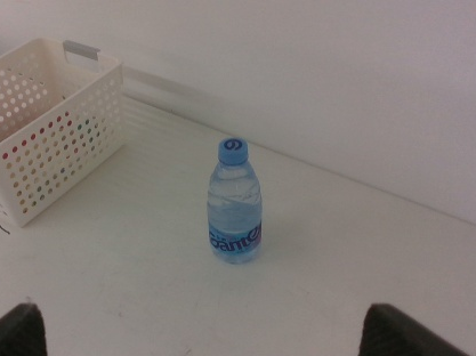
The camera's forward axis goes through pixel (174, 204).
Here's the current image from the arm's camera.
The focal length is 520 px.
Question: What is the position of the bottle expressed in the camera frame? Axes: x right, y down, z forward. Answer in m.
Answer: (0.064, -0.013, 0.553)

